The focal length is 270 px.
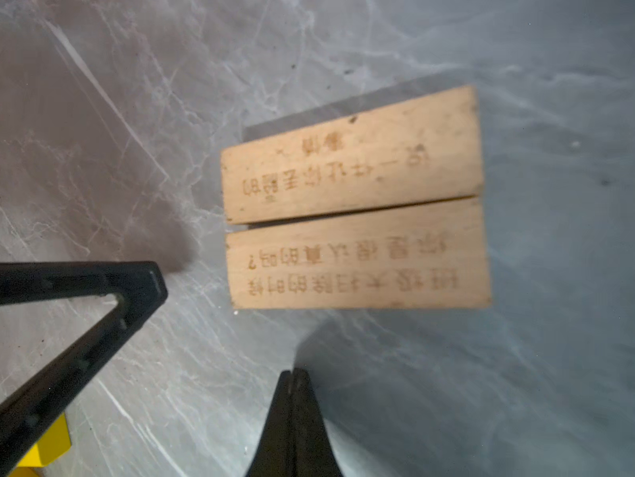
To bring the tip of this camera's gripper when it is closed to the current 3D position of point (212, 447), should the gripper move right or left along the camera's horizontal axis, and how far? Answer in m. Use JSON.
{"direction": "left", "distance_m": 0.036}

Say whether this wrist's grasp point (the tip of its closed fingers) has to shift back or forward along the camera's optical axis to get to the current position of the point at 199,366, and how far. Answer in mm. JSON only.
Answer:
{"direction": "forward", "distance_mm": 20}

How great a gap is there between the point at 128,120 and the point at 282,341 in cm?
12.3

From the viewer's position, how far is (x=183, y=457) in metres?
0.12

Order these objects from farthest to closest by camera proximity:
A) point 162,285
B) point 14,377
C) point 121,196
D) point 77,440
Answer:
point 14,377 → point 77,440 → point 121,196 → point 162,285

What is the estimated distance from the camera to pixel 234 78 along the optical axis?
0.10m

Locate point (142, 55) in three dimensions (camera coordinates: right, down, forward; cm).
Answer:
(-8.3, -8.1, 11.7)

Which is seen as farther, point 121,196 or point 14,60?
point 14,60

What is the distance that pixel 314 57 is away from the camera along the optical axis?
0.09m

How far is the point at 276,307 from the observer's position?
0.09m

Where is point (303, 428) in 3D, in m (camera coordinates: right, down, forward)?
(-0.004, 0.045, 0.069)

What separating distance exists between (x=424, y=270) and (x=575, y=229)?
0.04m

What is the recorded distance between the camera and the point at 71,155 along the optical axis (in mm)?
138

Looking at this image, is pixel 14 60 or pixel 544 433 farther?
pixel 14 60

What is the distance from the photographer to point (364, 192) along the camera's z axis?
0.245 ft

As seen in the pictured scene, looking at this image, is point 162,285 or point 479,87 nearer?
point 479,87

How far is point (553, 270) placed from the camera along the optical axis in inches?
2.95

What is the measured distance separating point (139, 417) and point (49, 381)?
0.239 feet

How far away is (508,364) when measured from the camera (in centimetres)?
7.9

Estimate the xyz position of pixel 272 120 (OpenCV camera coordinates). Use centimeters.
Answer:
(-1.7, -4.1, 9.8)

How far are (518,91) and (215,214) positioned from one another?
0.10 m

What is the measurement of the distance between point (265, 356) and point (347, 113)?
0.09 metres

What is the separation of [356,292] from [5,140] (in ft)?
0.82

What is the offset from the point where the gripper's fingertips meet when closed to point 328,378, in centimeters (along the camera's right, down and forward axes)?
(1.3, -0.2, 0.1)

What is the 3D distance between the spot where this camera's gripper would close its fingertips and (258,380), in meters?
0.02

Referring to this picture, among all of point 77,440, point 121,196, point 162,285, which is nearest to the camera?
point 162,285

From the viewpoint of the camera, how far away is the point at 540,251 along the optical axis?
76mm
